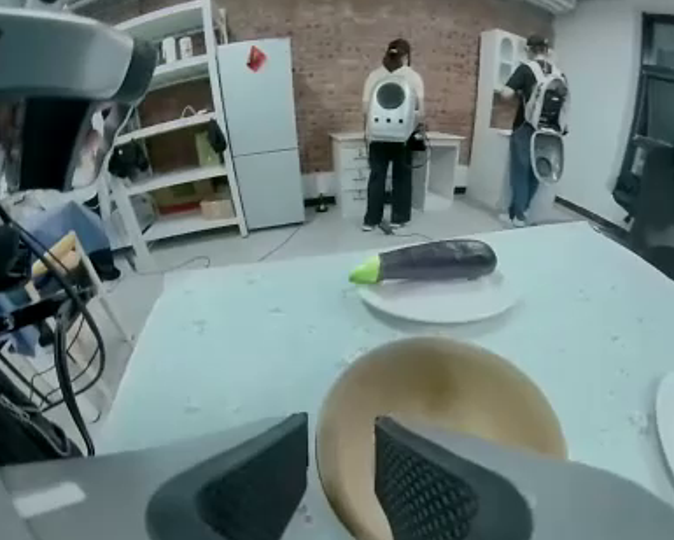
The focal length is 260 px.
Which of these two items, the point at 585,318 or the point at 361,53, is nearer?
the point at 585,318

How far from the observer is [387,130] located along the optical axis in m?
1.751

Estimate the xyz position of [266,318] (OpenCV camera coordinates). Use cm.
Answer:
(-6.7, 4.5, 24.4)

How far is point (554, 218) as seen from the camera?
2.482 metres

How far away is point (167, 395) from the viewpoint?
0.174m

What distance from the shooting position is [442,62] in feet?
7.662

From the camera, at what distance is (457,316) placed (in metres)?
0.214

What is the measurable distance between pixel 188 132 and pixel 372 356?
109.97 inches

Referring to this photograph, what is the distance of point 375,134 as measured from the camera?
5.889ft

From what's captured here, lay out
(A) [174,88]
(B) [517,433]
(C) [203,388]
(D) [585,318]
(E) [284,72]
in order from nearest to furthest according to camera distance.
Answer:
(B) [517,433] < (C) [203,388] < (D) [585,318] < (E) [284,72] < (A) [174,88]

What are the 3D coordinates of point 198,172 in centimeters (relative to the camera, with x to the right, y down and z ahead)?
(-111.8, -79.9, 196.2)

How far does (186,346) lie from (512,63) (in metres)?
3.617

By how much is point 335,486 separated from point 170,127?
7.770 ft

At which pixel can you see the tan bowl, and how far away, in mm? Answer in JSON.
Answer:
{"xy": [482, 395], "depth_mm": 130}

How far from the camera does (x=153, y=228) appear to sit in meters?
2.199

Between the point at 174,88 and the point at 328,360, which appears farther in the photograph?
the point at 174,88

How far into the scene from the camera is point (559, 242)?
0.339 meters

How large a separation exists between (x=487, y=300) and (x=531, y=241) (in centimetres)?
20.0
